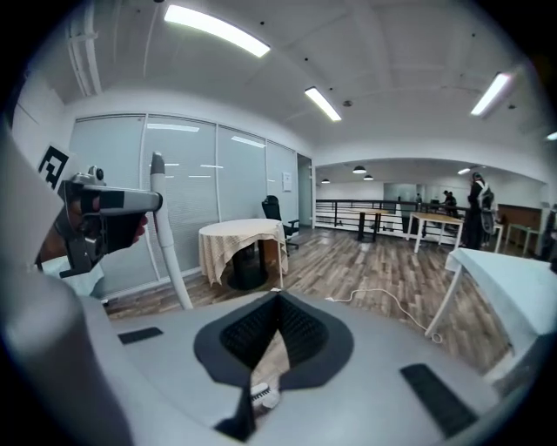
Which is at a greater distance from the camera, the point at x=203, y=169 or the point at x=236, y=219?
Answer: When the point at x=203, y=169 and the point at x=236, y=219 are compared by camera distance, the farther is the point at x=236, y=219.
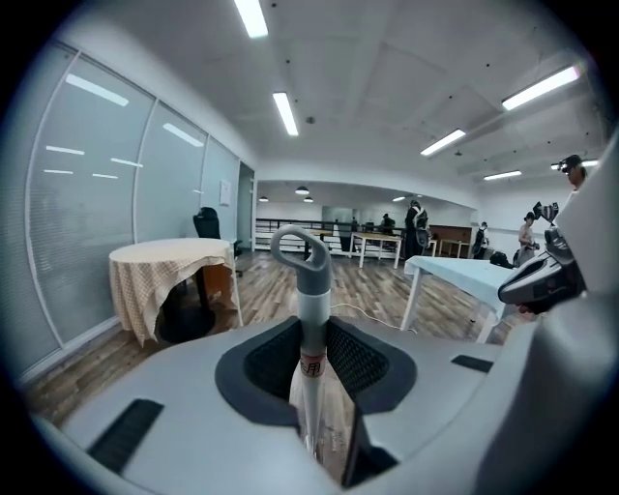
Which is at a greater distance from the camera, the point at x=410, y=198 or the point at x=257, y=320?
Answer: When the point at x=410, y=198 and the point at x=257, y=320 are compared by camera distance, the farther is the point at x=410, y=198.
